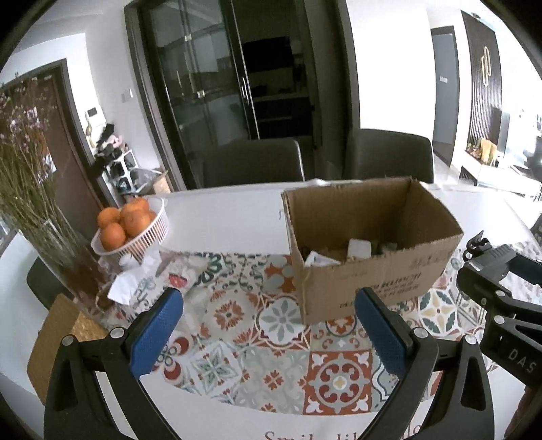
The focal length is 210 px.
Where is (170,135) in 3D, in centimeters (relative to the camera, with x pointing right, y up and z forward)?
(-83.2, 80.6, 149.6)

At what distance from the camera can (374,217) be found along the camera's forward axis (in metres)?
0.340

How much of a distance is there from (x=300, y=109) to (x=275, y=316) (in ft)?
6.860

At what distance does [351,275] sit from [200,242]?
14.96 inches

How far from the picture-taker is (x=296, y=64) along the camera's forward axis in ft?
5.026

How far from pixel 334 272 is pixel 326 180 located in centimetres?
165.2

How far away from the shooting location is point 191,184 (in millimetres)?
1827

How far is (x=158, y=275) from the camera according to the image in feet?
1.095

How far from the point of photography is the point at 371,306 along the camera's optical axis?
0.088 m

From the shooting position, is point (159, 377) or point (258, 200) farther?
point (258, 200)

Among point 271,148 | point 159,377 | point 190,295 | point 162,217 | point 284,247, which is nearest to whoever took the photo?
point 159,377

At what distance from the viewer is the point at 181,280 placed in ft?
1.150

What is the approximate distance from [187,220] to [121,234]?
20.4 cm

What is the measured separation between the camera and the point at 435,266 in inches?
8.51

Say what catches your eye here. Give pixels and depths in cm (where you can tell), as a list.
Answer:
- white table [220, 217]: 55.4 cm
- crumpled tissue pack [125, 288]: 28.5 cm
- tall dark glass-door cabinet [210, 78]

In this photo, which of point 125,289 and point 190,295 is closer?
point 125,289

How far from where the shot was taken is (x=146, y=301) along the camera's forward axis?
0.297 m

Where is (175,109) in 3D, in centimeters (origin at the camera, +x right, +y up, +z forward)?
(-75.1, 98.2, 136.1)
